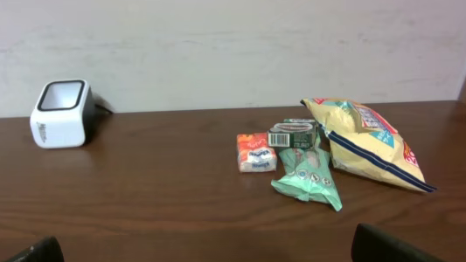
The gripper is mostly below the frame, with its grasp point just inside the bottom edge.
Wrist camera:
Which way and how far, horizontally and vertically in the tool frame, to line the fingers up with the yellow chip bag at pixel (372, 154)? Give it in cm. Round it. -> right 21, then down 7
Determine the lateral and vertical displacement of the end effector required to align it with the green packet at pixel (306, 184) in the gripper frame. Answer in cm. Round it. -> right 13, then down 10
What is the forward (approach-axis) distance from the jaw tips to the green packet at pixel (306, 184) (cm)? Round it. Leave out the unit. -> 22
